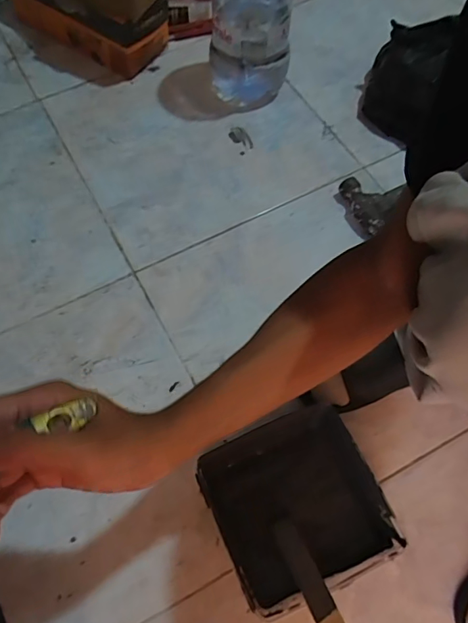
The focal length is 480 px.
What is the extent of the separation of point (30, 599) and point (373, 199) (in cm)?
65.6

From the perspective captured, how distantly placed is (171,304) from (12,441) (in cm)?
40.3

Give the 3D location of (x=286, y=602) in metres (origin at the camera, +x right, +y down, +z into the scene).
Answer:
(0.049, 0.279, 0.446)

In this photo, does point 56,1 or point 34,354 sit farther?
point 56,1

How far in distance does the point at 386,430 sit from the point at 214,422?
1.083ft

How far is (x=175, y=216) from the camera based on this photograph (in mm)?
710

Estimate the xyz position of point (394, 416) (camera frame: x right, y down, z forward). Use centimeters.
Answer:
(19.3, 12.9, 58.4)

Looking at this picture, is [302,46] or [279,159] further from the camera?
[302,46]

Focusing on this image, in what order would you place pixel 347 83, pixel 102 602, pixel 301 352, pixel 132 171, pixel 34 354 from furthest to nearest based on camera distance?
pixel 347 83
pixel 132 171
pixel 34 354
pixel 102 602
pixel 301 352

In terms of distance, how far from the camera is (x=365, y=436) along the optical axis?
574 millimetres

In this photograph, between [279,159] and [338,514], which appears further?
[279,159]

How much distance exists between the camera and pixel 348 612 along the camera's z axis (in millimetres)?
488

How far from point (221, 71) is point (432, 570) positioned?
0.782 m

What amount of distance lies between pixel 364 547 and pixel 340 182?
1.675 ft

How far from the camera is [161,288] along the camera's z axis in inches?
25.96

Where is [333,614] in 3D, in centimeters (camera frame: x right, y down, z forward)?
(8.7, 26.7, 41.2)

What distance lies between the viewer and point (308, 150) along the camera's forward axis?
0.771m

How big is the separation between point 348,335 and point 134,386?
0.309 meters

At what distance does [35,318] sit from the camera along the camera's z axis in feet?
2.061

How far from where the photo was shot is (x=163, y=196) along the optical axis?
2.377 feet

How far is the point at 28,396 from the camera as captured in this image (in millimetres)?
284

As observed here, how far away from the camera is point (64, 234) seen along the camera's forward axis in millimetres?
690

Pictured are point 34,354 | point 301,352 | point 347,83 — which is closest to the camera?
point 301,352
